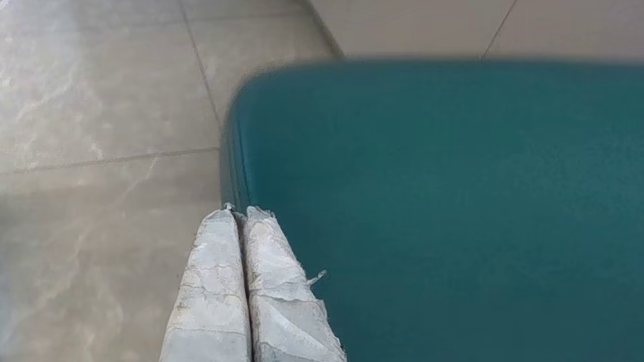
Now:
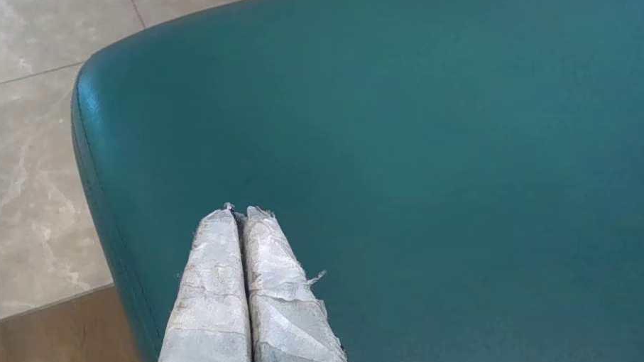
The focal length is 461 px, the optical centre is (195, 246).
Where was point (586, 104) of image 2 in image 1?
out of view
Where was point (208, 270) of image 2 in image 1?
moved
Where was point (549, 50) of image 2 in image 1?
out of view
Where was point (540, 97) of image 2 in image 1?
out of view
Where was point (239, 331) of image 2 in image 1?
moved
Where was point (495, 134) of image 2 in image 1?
out of view
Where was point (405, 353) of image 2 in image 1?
out of view
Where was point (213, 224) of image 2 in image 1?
moved
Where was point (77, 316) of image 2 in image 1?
out of view
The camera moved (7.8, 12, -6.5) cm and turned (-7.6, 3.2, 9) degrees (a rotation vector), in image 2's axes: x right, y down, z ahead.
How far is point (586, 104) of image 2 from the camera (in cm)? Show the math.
In image 1: out of view, so can't triangulate
Estimated depth ≈ 27.0 cm
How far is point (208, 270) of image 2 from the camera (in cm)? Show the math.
In image 1: it moved, so can't triangulate
Estimated depth ≈ 11.2 cm
